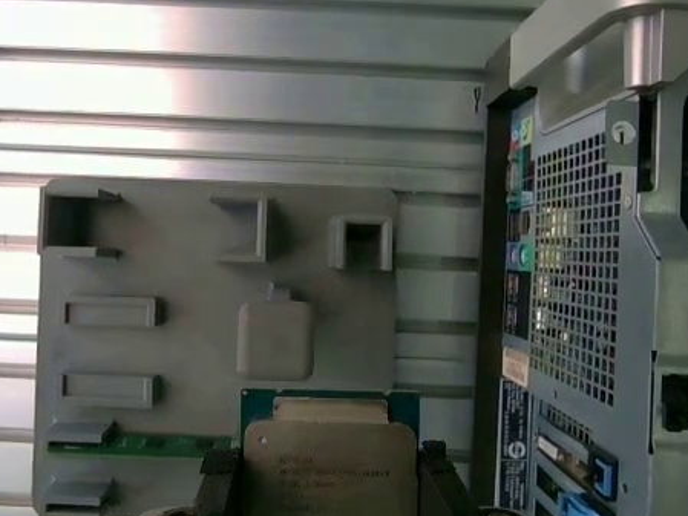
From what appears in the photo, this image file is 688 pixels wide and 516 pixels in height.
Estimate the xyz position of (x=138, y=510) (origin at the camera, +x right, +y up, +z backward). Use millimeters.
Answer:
(-126, -155, -367)

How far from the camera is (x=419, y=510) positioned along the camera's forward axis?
0.503 ft

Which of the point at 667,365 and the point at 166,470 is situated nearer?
the point at 667,365

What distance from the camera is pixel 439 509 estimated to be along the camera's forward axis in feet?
0.435

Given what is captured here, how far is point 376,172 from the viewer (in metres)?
0.383

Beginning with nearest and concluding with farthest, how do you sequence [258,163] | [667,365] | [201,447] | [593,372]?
1. [667,365]
2. [593,372]
3. [201,447]
4. [258,163]

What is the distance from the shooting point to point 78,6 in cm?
36.6

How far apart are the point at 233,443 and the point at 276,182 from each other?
0.158m

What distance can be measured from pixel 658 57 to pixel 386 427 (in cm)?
16.6

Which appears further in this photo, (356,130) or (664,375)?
(356,130)

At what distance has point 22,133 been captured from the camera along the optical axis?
0.365 m

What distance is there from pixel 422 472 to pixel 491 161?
25.4 centimetres

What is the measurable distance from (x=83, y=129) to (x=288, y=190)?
0.446 feet

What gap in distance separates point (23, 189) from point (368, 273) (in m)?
0.223

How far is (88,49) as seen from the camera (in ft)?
1.203

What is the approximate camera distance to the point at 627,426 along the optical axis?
0.770ft

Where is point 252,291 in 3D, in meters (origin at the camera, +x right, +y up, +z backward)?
(-0.056, -0.021, -0.371)

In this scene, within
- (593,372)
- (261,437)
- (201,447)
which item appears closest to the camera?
(261,437)

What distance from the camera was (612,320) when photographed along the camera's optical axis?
250 mm

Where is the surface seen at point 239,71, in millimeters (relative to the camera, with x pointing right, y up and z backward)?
(-66, 118, -375)

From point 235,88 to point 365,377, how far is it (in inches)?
7.77

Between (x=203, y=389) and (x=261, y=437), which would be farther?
(x=203, y=389)

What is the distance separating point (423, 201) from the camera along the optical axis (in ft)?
1.266
